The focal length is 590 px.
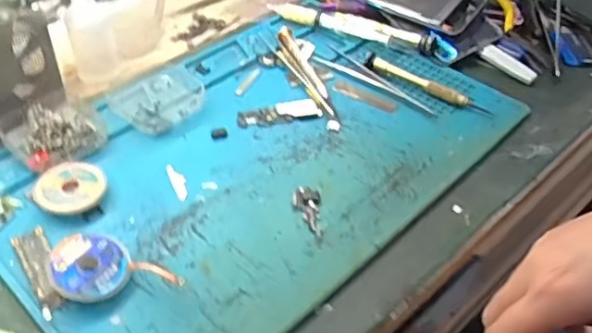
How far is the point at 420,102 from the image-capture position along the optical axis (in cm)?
48.2

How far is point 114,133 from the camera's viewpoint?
43.7cm

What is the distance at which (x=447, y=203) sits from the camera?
1.323ft

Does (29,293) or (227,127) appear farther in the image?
(227,127)

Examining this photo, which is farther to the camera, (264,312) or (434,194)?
(434,194)

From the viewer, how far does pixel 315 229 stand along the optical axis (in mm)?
381

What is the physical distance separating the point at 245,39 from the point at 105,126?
161 mm

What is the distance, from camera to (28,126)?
0.417 m

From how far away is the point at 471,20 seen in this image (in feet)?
1.740

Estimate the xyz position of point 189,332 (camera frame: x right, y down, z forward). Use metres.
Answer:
(-0.059, 0.092, 0.327)

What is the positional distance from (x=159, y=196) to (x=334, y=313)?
14.4 cm

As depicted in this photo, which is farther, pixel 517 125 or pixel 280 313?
pixel 517 125

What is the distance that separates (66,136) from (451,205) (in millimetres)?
273

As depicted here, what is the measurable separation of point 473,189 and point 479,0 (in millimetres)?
225

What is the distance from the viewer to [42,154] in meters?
0.410

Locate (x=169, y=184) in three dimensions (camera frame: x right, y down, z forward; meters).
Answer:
(-0.087, 0.012, 0.407)

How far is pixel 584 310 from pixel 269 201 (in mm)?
199

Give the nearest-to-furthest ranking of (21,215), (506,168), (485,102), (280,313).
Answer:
(280,313), (21,215), (506,168), (485,102)

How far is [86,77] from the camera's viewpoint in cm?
49.8

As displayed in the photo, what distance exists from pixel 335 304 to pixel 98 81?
28.9 cm

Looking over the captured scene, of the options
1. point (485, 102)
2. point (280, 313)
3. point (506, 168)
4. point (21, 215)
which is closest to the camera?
point (280, 313)

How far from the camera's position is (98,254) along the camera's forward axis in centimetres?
35.1

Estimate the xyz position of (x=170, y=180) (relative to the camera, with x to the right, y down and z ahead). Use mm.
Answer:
(-87, 10, 410)
